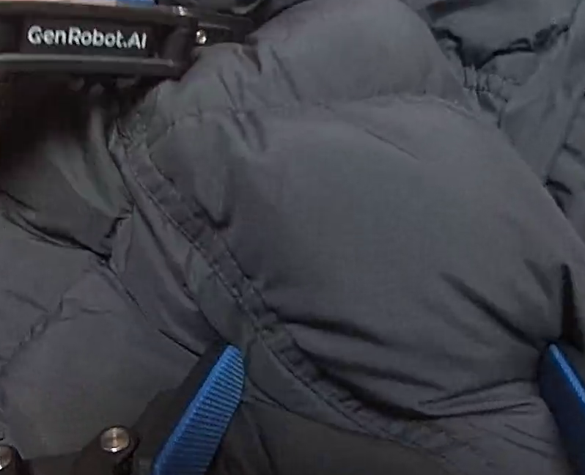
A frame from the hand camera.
distance from camera to point (354,234):
96mm.
point (171,296)-point (412,447) closer to camera:
Point (412,447).
distance camera to point (188,236):
114mm.
distance camera to point (252,330):
106mm.
range to point (350,144):
101mm.
point (52,240) camera depth:
143mm.
Euclidean point (252,330)–point (412,447):
46mm.
